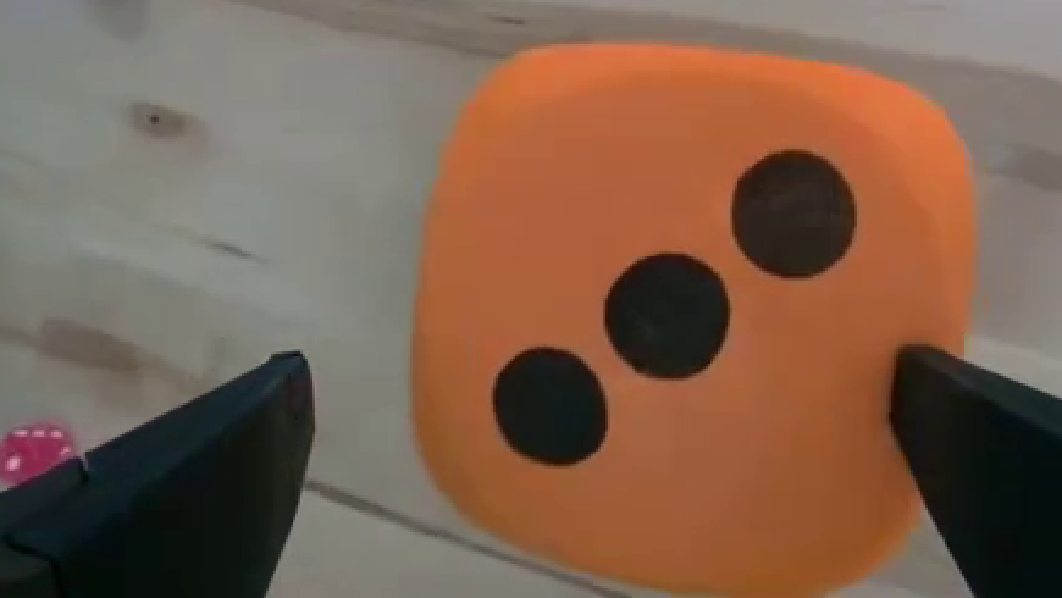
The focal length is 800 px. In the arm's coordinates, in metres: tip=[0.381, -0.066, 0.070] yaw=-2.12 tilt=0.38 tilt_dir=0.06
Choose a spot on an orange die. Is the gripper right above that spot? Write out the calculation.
Orange die: at (689, 345)
Where the gripper would land: (633, 388)
Offset right in the image: about 0.008 m
Offset up in the image: about 0.006 m
Image right, in the arm's axes = (cos(yaw), sin(yaw)) = (cos(-2.12), sin(-2.12)) = (-0.522, -0.853)
Image up, in the arm's axes = (-sin(yaw), cos(yaw)) = (0.853, -0.522)
Move = offset right * image right + offset up * image up = 0.008 * (-0.522, -0.853) + 0.006 * (0.853, -0.522) = (0.001, -0.010) m
Goal = tip + move = (0.381, -0.066) + (0.001, -0.010) = (0.382, -0.076) m
Distance to move = sqrt(0.001^2 + (-0.010)^2) = 0.010 m
Lined up (within 0.02 m)? 0.010 < 0.02, so yes
